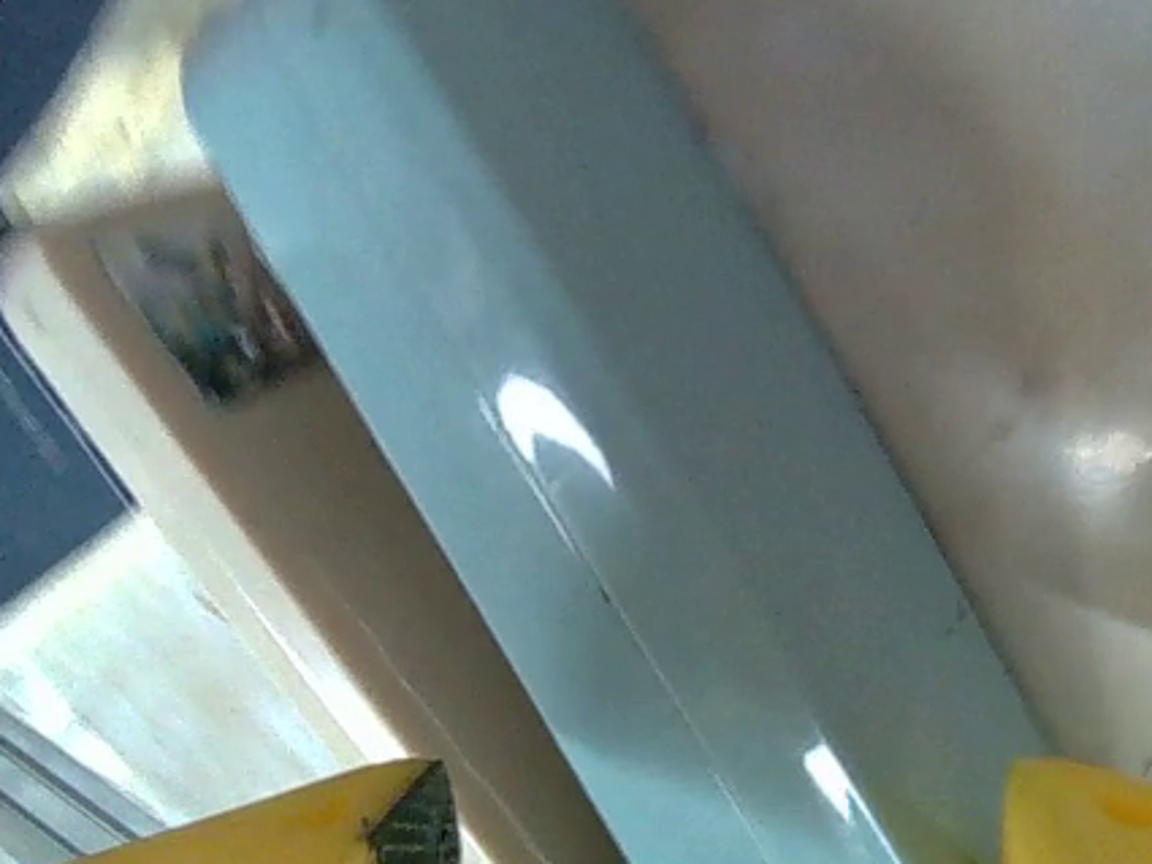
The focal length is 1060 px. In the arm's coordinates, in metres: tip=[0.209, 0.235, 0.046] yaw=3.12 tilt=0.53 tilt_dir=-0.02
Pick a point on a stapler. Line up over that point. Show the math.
Stapler: pixel (586, 534)
Going straight down, the gripper lands at: (734, 800)
Offset right in the picture ≈ -0.014 m
Offset up in the picture ≈ 0.025 m
Picture right, in the arm's axes = (cos(yaw), sin(yaw)) = (cos(3.12), sin(3.12)) = (-1.000, 0.022)
Picture up, in the arm's axes = (-sin(yaw), cos(yaw)) = (-0.022, -1.000)
Move = offset right × picture right + offset up × picture up = -0.014 × (-1.000, 0.022) + 0.025 × (-0.022, -1.000) = (0.013, -0.025) m
Goal = tip + move = (0.209, 0.235) + (0.013, -0.025) = (0.222, 0.210) m
Length of the move = √(0.013² + (-0.025)²) = 0.028 m
Lined up before the move (within 0.02 m)? 0.028 ≥ 0.02, so no
